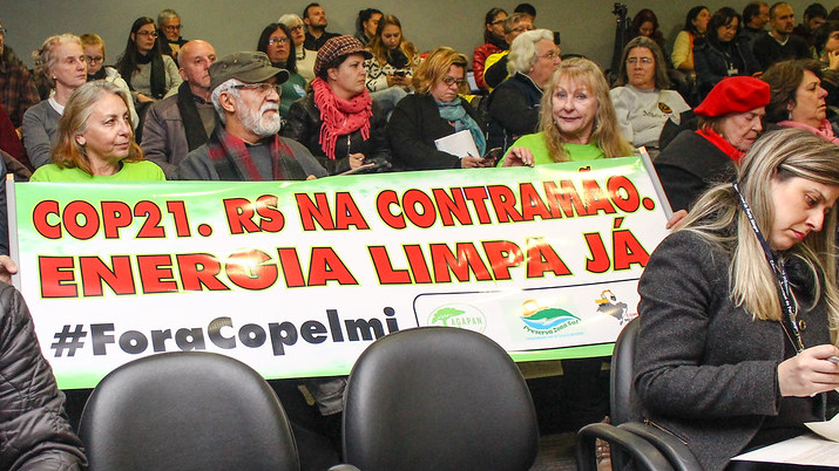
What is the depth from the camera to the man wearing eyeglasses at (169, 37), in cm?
786.3
